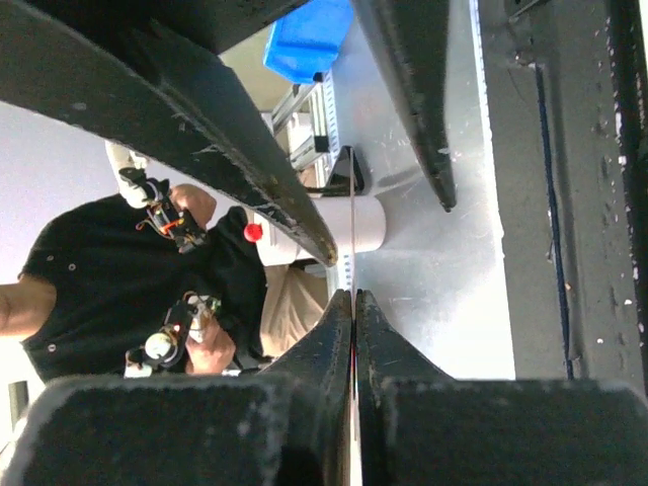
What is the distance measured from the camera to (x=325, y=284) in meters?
0.965

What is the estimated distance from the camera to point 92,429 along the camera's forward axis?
0.109 ft

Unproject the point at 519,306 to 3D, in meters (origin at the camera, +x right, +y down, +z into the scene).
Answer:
(0.173, 0.056, 0.370)

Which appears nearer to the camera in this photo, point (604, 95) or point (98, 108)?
point (98, 108)

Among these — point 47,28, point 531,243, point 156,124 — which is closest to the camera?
point 47,28

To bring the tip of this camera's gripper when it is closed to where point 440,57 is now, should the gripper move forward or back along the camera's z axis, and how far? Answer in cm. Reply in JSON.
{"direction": "back", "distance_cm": 5.1}

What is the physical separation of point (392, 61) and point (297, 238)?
0.061 m

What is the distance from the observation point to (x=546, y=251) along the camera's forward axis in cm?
33.9

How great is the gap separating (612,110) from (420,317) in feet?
1.040

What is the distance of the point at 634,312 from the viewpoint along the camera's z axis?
10.90 inches

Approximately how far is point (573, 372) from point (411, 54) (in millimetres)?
324

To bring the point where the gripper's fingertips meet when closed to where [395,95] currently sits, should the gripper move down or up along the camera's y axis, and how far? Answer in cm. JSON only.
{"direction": "up", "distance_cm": 5.5}

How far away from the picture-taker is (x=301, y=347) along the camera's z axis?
0.307 feet

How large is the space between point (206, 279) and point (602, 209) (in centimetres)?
88.4

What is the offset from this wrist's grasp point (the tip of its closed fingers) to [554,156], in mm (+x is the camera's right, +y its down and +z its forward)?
(167, -85, 175)

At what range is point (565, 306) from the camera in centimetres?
32.6

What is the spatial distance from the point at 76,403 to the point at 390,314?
22.92 inches

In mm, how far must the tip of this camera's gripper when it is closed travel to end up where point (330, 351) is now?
60

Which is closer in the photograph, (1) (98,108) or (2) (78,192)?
(1) (98,108)

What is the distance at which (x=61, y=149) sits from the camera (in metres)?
1.808

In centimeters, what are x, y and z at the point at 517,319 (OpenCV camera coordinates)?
(17.2, 6.8, 37.3)

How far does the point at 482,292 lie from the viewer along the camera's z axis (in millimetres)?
416

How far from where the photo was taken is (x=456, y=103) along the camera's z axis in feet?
1.404

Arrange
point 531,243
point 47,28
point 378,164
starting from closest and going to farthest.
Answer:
point 47,28
point 531,243
point 378,164

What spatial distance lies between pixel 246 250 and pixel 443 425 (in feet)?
3.480

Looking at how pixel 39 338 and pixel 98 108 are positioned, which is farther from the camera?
pixel 39 338

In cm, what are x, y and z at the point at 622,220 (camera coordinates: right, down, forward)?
(20.3, -1.6, 28.0)
